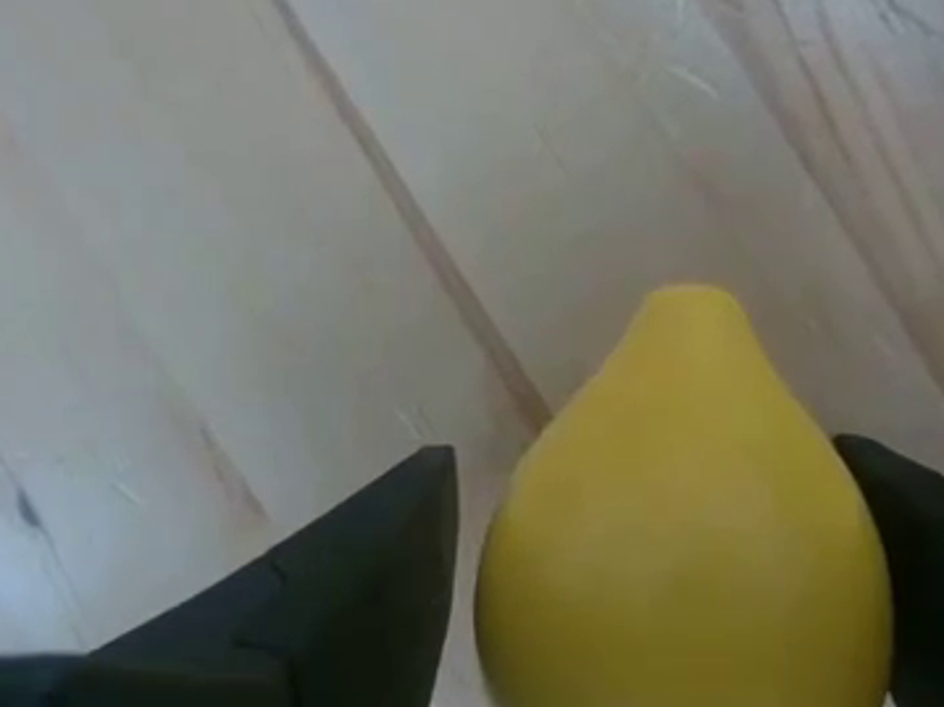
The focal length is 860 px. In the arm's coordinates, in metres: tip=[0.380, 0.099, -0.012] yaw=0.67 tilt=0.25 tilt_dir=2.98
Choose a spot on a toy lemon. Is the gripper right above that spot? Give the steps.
Toy lemon: pixel (682, 540)
Going straight down, the gripper lands at: (650, 473)
Gap right in the image ≈ 0.005 m
Gap up in the image ≈ 0.004 m
Image right, in the arm's axes = (cos(yaw), sin(yaw)) = (cos(0.67), sin(0.67)) = (0.784, 0.621)
Image up, in the arm's axes = (-sin(yaw), cos(yaw)) = (-0.621, 0.784)
Move = gap right × image right + gap up × image up = 0.005 × (0.784, 0.621) + 0.004 × (-0.621, 0.784) = (0.001, 0.006) m
New position = tip + move = (0.380, 0.099) + (0.001, 0.006) = (0.381, 0.105) m
Length of the move = √(0.001² + 0.006²) = 0.006 m
Lined up (within 0.02 m)? 0.006 < 0.02, so yes
